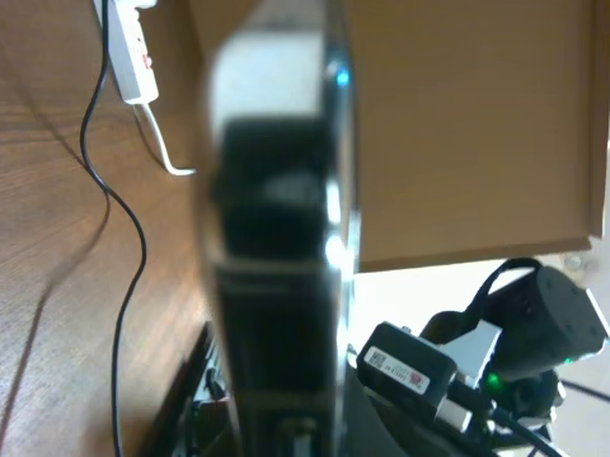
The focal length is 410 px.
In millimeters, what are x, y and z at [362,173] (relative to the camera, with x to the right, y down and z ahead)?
(121, -116, 864)

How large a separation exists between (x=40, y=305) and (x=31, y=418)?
7.8 centimetres

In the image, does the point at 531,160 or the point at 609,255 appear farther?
the point at 609,255

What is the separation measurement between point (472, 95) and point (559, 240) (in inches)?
14.55

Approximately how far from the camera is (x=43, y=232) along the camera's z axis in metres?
0.326

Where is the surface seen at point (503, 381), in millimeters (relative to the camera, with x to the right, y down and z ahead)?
(146, 112, 297)

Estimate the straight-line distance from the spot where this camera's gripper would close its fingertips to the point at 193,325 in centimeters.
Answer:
53.0

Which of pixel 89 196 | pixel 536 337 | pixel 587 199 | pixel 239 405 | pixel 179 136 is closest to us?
pixel 239 405

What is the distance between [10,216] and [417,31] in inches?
28.87

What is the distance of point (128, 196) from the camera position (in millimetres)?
465

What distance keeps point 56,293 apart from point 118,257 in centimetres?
9.9

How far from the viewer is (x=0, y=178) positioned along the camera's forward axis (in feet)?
0.960

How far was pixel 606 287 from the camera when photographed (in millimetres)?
2630

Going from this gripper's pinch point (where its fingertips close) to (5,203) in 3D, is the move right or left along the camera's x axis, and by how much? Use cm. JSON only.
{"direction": "left", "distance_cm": 21.3}

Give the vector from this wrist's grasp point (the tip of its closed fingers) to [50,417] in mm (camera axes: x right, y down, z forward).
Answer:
(-188, 105, 209)

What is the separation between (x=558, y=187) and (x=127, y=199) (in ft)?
2.687

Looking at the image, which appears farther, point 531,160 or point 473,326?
point 531,160

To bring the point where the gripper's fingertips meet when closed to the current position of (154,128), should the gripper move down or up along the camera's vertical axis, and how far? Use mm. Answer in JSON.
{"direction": "up", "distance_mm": 165}

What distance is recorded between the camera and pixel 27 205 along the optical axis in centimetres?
31.4

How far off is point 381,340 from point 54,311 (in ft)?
0.869

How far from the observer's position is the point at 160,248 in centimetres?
52.6

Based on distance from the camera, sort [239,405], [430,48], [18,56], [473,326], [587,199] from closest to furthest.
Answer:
[239,405], [473,326], [18,56], [430,48], [587,199]

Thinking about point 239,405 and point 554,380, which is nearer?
point 239,405

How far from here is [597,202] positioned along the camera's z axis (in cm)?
84.1

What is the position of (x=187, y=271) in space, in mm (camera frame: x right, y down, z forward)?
(-169, 61, 598)

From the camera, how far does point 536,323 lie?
23.7 cm

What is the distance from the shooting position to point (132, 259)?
45.5cm
